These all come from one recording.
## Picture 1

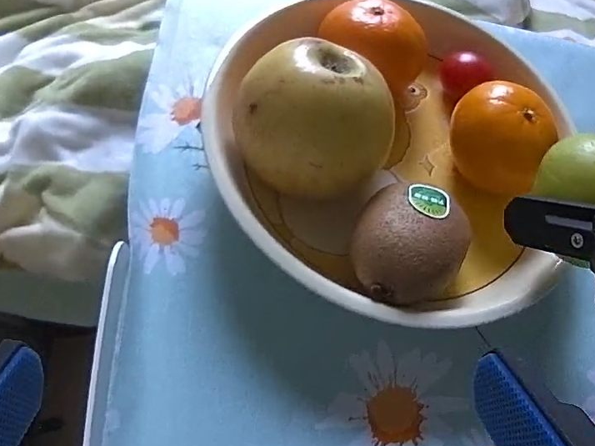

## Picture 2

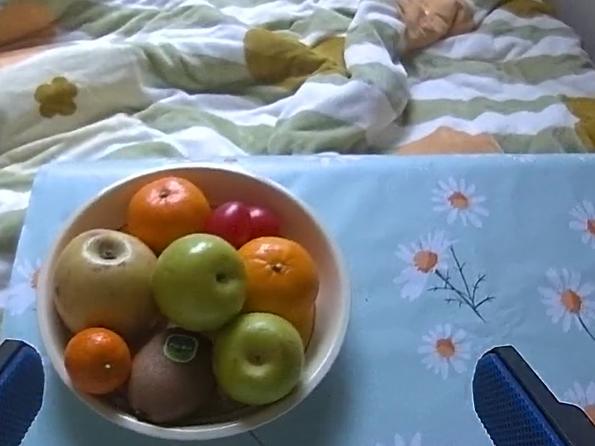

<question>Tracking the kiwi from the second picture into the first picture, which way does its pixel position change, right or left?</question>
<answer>right</answer>
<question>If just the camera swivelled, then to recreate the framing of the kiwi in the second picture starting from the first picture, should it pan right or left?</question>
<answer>right</answer>
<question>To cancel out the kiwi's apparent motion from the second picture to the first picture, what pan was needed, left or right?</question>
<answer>right</answer>
